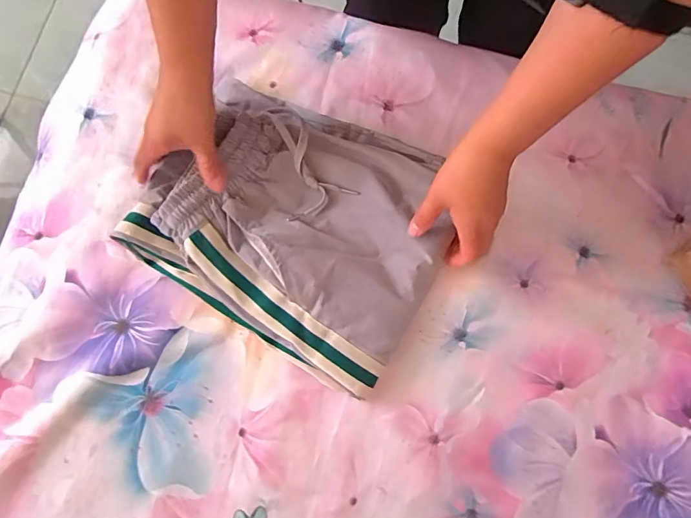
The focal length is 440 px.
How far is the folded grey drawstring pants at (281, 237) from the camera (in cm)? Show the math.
Opposite edges: (163, 159), (410, 324)
True span ~ 31.5 cm
Span in the image = sqrt((410 - 163)**2 + (324 - 159)**2) = 297 px
Distance = focal length * true span / span in the image = 440 * 31.5 / 297 = 46.7 cm
